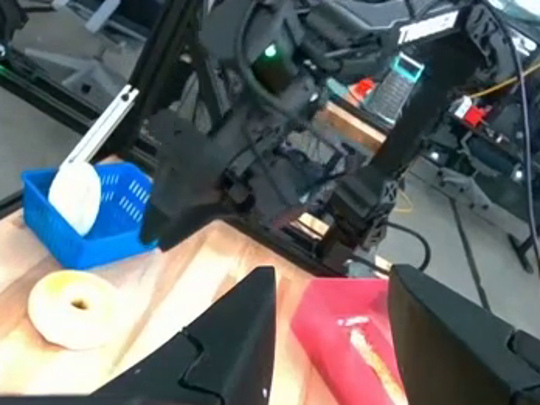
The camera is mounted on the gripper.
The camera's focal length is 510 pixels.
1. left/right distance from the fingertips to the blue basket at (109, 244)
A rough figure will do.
Left: 20 centimeters
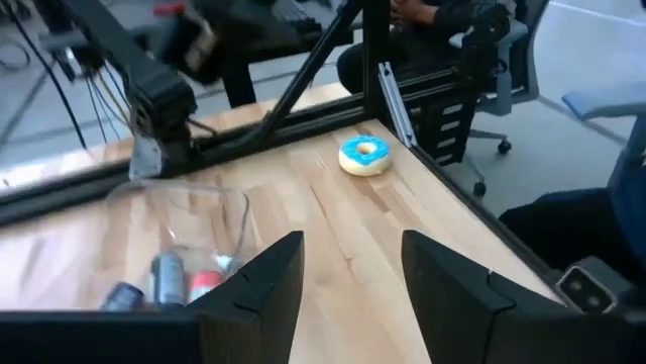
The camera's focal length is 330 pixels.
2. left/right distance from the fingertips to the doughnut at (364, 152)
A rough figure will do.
Right: 5 centimeters
